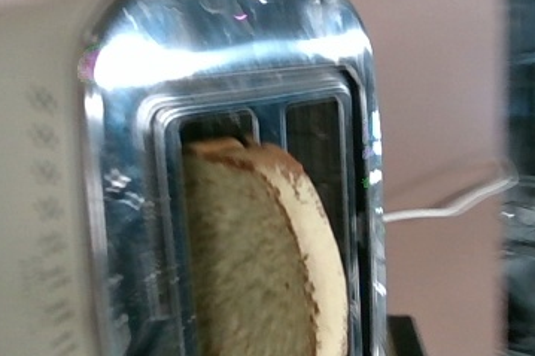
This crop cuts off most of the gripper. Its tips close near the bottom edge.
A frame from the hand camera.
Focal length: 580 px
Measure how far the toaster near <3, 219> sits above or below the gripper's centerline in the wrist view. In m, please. up by 0.010
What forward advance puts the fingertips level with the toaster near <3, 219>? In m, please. 0.092
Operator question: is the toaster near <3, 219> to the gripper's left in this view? Yes
